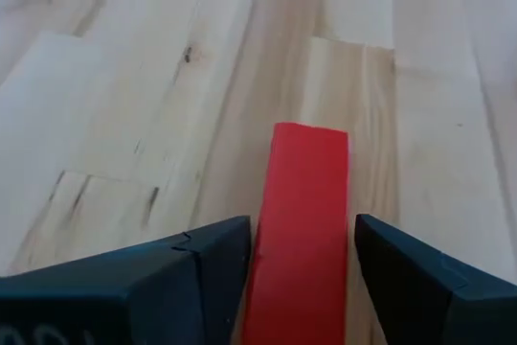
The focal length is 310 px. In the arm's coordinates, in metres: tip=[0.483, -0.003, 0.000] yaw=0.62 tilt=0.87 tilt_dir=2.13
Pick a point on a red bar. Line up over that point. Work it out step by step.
Red bar: at (303, 192)
Going straight down, the gripper lands at: (300, 229)
Gap right in the image: about 0.000 m
Gap up in the image: about 0.010 m
Image right, in the arm's axes = (cos(yaw), sin(yaw)) = (cos(0.62), sin(0.62)) = (0.814, 0.581)
Image up, in the arm's axes = (-sin(yaw), cos(yaw)) = (-0.581, 0.814)
Move = gap right * image right + gap up * image up = 0.000 * (0.814, 0.581) + 0.010 * (-0.581, 0.814) = (-0.006, 0.008) m
Target = tip + move = (0.483, -0.003) + (-0.006, 0.008) = (0.477, 0.005) m
Distance to move = sqrt((-0.006)^2 + 0.008^2) = 0.010 m
Lined up before the move (within 0.02 m)? 0.010 < 0.02, so yes
